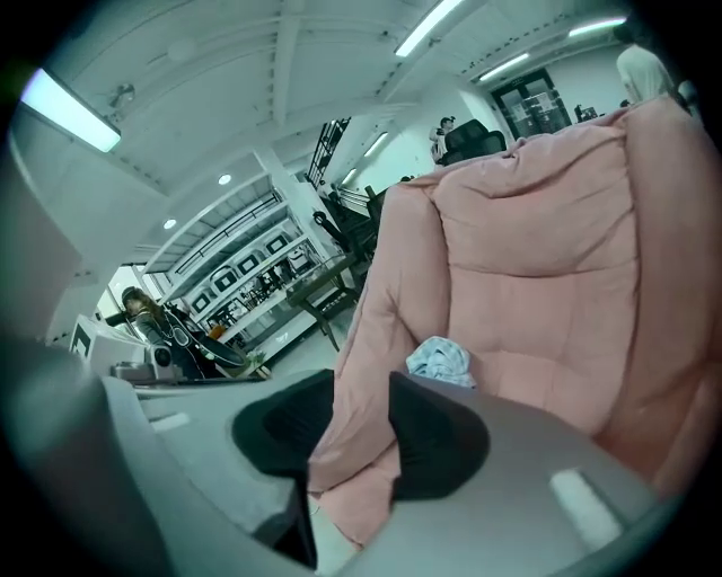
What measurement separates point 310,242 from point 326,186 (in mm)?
5255

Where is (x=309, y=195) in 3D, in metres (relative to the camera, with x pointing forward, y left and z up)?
(3.783, 1.262, 2.306)

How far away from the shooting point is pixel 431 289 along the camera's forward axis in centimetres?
32.3

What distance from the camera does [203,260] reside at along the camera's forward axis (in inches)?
56.57

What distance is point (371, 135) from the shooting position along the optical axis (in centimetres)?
386.0

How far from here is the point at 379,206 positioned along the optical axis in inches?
65.18

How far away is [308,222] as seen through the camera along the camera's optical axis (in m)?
2.10

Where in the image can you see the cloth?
(443, 361)

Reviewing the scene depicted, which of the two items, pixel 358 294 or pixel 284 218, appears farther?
pixel 284 218

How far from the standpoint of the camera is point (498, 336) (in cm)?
24.9

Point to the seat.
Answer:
[542,271]

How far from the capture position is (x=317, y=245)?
6.479 feet

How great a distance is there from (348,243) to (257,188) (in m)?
1.38

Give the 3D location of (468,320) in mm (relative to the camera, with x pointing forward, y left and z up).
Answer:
(291, -205, -60)

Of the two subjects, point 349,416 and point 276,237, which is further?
point 276,237

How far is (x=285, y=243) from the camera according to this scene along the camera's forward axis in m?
1.93

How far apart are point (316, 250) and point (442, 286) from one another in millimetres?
1886

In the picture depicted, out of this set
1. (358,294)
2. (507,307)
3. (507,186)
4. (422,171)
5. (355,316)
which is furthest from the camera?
(422,171)

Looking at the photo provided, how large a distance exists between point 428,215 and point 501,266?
0.18 metres
